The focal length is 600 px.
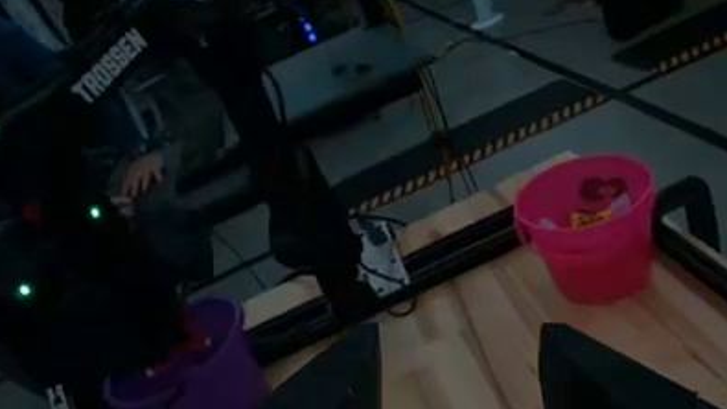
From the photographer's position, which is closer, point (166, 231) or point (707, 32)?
point (166, 231)

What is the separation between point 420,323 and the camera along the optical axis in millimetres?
739

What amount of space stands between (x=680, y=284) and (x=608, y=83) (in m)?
2.778

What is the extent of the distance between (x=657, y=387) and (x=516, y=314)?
2.070 ft

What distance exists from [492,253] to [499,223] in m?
0.057

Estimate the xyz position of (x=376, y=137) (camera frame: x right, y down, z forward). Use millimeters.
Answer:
(88, -410, 3745)

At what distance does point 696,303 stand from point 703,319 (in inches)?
1.02

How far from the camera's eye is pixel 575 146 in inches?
106.93

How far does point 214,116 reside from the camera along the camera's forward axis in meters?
1.634

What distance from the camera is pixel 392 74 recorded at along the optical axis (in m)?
1.214

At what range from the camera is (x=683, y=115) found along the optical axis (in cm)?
255.7

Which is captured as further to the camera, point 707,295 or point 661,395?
point 707,295

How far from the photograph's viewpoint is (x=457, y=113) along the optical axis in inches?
142.73

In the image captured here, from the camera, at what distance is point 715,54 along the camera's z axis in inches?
115.30

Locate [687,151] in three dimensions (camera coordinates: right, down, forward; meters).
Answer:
(1.297, -0.212, 2.321)

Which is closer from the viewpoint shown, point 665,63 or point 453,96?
point 665,63

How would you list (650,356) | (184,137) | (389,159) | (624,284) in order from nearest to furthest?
(650,356) → (624,284) → (184,137) → (389,159)

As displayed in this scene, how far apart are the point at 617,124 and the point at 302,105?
198.8cm

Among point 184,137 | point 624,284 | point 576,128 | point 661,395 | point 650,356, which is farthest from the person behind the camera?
point 576,128

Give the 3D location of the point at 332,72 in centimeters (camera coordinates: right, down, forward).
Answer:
(-6.7, -29.5, 138.8)

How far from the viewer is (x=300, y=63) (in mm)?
1573

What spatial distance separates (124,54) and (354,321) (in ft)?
1.392

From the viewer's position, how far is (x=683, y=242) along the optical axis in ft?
2.105
